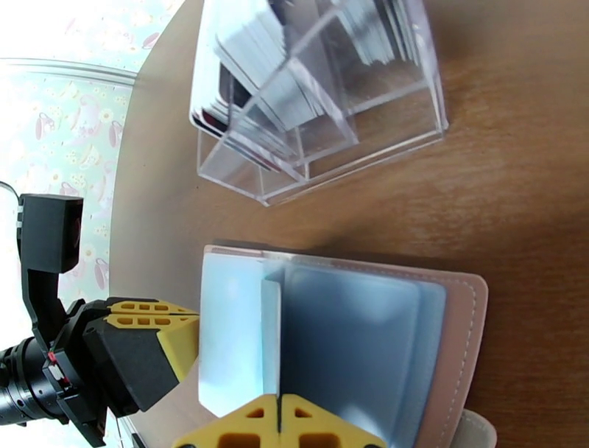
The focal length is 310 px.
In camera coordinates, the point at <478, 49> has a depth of 2.8 inches.
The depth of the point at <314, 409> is 3.0 inches.
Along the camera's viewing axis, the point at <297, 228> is 5.4 inches out.
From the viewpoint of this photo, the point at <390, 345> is 3.6 inches away.
